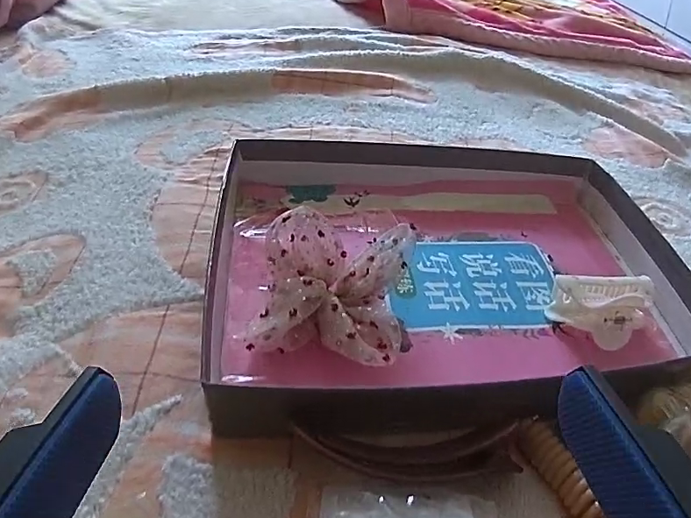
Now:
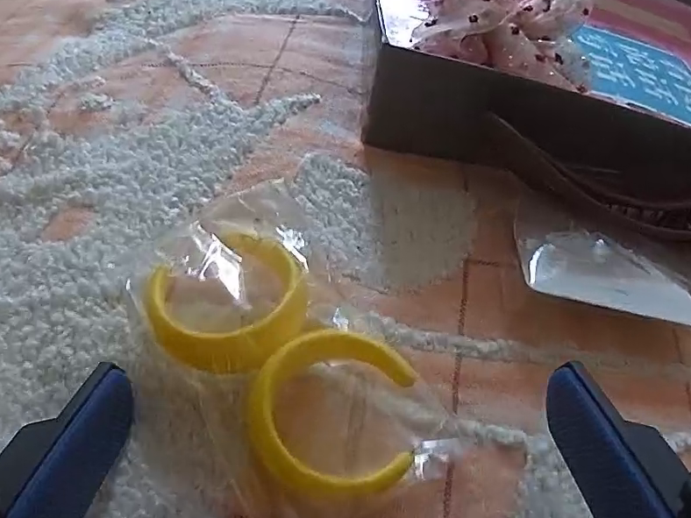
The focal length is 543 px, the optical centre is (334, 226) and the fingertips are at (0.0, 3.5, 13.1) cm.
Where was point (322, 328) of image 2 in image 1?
out of view
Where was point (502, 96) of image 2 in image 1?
[303, 406]
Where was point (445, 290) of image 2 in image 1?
out of view
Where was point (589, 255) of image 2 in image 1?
[384, 507]
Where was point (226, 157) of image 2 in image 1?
[114, 465]
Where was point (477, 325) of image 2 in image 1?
out of view
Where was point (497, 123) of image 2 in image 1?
[298, 425]
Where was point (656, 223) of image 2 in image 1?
[452, 468]
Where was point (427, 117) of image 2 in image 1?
[251, 426]
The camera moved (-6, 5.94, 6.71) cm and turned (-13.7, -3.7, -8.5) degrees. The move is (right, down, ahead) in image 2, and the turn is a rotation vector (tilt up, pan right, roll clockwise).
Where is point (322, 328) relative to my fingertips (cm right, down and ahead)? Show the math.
Same point in image 1: out of view, so can't triangulate
Depth by eye ≈ 12.6 cm
Right of the camera = (x - centre x) · depth / focal length = (322 - 334) · 12.6 / 543 = -0.3 cm
Down from the camera = (y - centre y) · depth / focal length = (328 - 226) · 12.6 / 543 = 2.4 cm
Offset = (right, down, depth) - fingertips = (-0.3, 2.4, 12.6) - (0.0, 3.5, 13.1) = (-0.3, -1.1, -0.5) cm
Between the fingers? maybe
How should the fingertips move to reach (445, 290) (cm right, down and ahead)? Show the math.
Same point in image 1: out of view, so can't triangulate
Depth by eye ≈ 14.5 cm
Right of the camera = (x - centre x) · depth / focal length = (445 - 334) · 14.5 / 543 = 3.0 cm
Down from the camera = (y - centre y) · depth / focal length = (290 - 226) · 14.5 / 543 = 1.7 cm
Offset = (right, down, depth) - fingertips = (3.0, 1.7, 14.5) - (0.0, 3.5, 13.1) = (3.0, -1.8, 1.4) cm
Between the fingers? no
